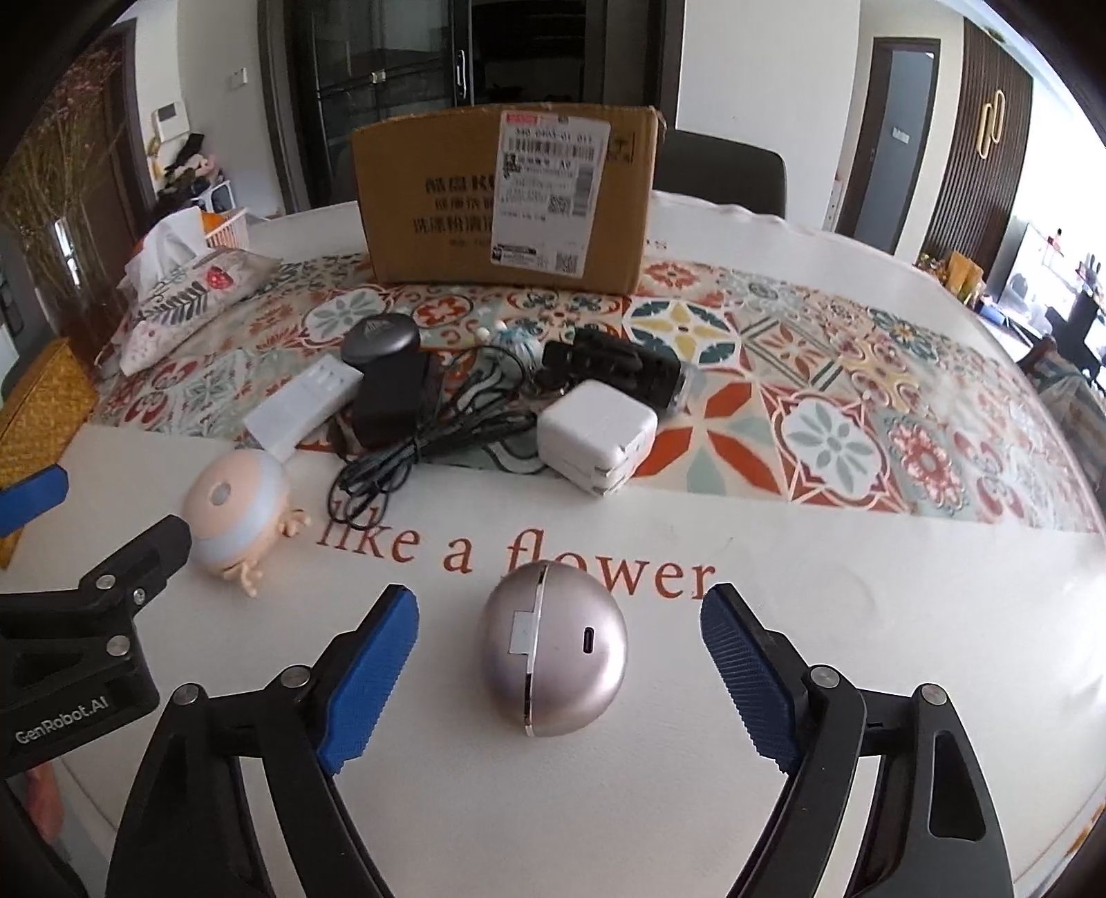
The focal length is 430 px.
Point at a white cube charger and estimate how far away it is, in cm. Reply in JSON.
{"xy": [598, 439], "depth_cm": 18.2}
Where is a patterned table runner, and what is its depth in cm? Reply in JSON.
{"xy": [830, 387], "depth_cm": 26.0}
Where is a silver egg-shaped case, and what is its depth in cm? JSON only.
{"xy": [554, 657], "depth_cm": 12.5}
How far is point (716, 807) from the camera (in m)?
0.114
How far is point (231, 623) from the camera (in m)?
0.151
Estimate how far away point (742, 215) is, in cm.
52.8
